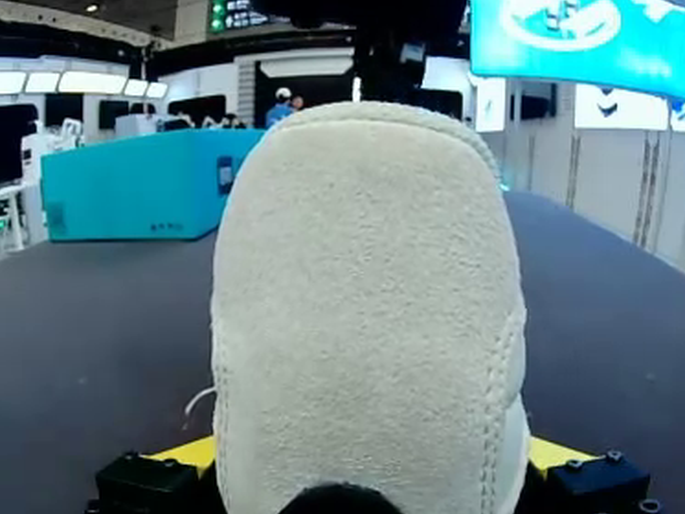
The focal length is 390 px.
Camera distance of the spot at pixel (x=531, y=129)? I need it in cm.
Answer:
About 480.6 cm from the camera.
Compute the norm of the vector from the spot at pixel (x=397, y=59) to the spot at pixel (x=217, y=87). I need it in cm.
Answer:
I'd say 658.3 cm.
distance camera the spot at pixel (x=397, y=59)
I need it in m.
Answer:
0.172 m or so.
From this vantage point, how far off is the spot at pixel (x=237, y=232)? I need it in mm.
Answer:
That's 77 mm.
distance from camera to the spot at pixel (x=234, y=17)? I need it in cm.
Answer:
Its depth is about 516.7 cm.
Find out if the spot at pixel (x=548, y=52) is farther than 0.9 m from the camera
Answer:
Yes
